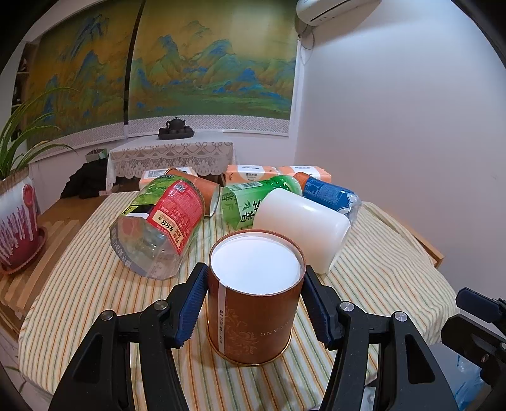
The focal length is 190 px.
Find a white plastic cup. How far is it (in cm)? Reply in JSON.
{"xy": [315, 227], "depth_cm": 18.6}
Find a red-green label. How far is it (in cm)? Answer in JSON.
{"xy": [178, 211], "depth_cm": 17.8}
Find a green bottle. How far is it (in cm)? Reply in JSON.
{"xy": [241, 200], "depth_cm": 25.9}
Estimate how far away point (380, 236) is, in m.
0.29
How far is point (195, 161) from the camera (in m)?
0.97
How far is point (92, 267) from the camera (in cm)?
17.2
